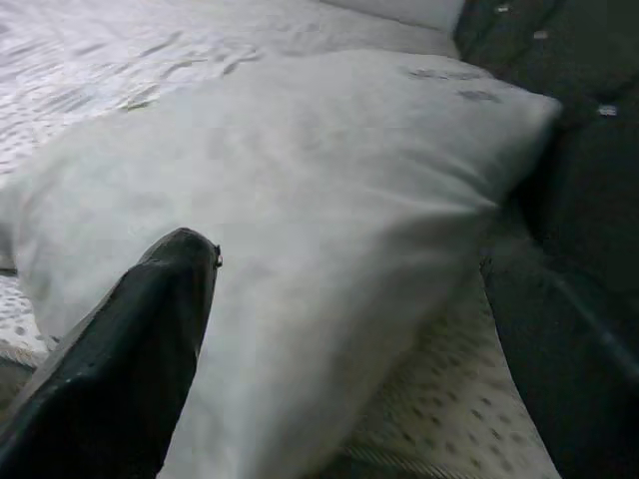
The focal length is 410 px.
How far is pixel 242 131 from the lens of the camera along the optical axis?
28.0 centimetres

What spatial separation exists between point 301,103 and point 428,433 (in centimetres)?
26.6

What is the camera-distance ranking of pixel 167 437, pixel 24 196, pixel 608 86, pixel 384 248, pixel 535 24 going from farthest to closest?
pixel 535 24, pixel 608 86, pixel 24 196, pixel 384 248, pixel 167 437

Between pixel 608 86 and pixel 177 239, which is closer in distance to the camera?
pixel 177 239

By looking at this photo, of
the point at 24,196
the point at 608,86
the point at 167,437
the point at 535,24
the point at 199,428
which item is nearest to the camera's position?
the point at 167,437

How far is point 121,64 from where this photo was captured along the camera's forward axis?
68.1 centimetres

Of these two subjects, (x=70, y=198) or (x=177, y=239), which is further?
(x=70, y=198)

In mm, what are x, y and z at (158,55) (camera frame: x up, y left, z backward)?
(329, 291, -739)

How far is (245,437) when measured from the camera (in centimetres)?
17.2

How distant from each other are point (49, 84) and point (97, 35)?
0.745 feet

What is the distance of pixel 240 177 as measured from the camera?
247 mm

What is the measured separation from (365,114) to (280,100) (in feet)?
0.225

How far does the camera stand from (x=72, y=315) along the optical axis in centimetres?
23.5

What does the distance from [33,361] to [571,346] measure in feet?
1.118

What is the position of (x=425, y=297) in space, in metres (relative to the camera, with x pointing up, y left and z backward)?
(-0.039, -0.068, -0.258)

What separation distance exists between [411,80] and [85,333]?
39.2 centimetres

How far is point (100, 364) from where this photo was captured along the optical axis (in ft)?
0.180

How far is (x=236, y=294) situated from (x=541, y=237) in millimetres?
427

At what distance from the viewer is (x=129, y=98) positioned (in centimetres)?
60.3

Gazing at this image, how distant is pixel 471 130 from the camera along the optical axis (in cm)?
37.6

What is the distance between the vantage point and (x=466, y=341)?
1.216ft

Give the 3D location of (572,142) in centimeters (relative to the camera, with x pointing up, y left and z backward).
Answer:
(11.2, -30.0, -48.1)
